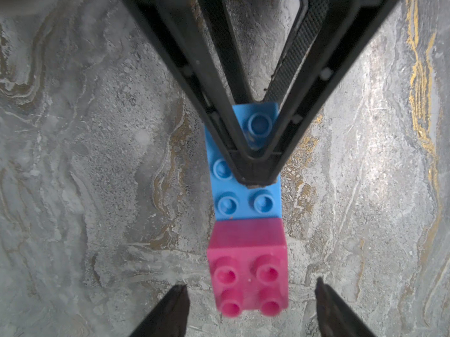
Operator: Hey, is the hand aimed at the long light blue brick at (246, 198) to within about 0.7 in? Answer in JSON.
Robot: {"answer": false}
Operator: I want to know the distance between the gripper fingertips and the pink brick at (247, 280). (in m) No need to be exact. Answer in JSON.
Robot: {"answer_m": 0.02}
